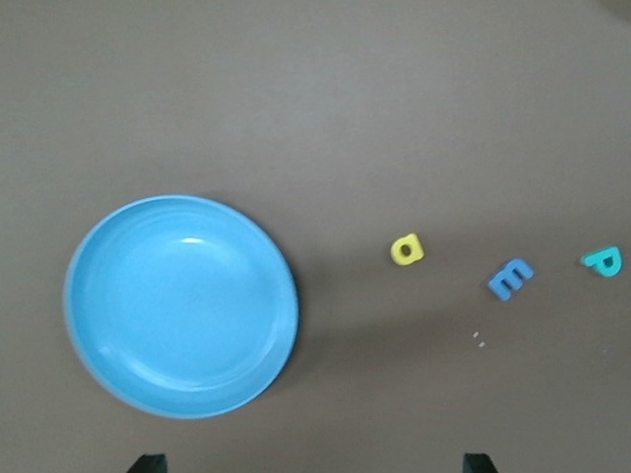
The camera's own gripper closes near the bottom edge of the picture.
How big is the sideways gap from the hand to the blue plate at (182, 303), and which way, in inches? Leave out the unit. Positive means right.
-5.4
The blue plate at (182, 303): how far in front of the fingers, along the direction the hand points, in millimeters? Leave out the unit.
283
